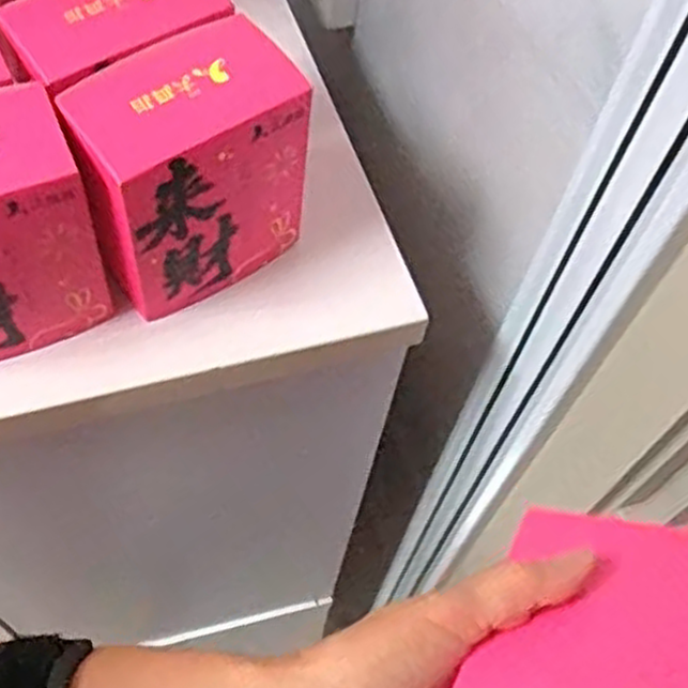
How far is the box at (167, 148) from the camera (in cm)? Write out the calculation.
Edges: (87, 190), (313, 93)
True size: about 12.6 cm
Size in the image = sqrt((313 - 87)^2 + (190 - 93)^2) = 246 px
Focal length: about 830 px
Distance from the camera = focal length * true size / size in the image = 830 * 12.6 / 246 = 42.5 cm
